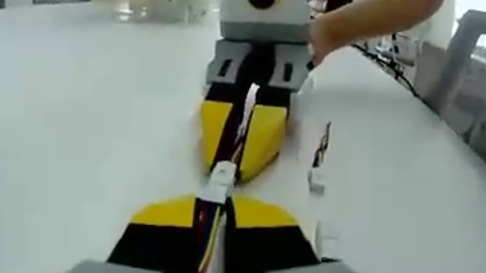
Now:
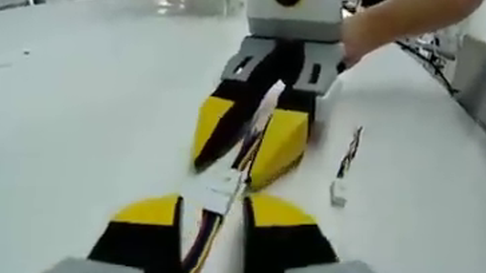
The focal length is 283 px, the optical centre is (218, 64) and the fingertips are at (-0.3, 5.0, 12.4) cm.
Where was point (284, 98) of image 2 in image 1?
[261, 95]
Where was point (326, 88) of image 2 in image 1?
[299, 85]
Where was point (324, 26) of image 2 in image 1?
[297, 28]
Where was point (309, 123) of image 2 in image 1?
[287, 118]
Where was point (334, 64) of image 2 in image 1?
[304, 63]
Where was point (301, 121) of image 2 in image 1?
[283, 115]
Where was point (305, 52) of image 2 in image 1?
[276, 53]
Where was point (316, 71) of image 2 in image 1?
[288, 70]
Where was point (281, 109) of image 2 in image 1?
[261, 105]
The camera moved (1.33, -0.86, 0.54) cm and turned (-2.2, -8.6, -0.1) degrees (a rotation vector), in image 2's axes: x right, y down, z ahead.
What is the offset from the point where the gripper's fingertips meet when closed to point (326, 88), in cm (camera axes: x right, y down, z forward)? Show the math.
In image 1: (299, 85)
Lens distortion: too large to triangulate
Depth by eye ≈ 18.0 cm
Right of the camera ≈ 7.2 cm
Down from the camera ≈ 1.6 cm
Offset = (right, down, depth) - fingertips = (7.2, 1.6, 18.0) - (-0.3, 5.0, 12.4) = (7.5, -3.4, 5.6) cm
Would closing now pinch that exact spot? no
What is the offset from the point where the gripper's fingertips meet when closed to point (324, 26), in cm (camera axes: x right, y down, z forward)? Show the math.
In image 1: (297, 28)
Lens distortion: too large to triangulate
Depth by eye ≈ 20.6 cm
Right of the camera ≈ 8.2 cm
Down from the camera ≈ -3.0 cm
Offset = (right, down, depth) - fingertips = (8.2, -3.0, 20.6) - (-0.3, 5.0, 12.4) = (8.5, -8.0, 8.2) cm
Would closing now pinch that exact spot? no
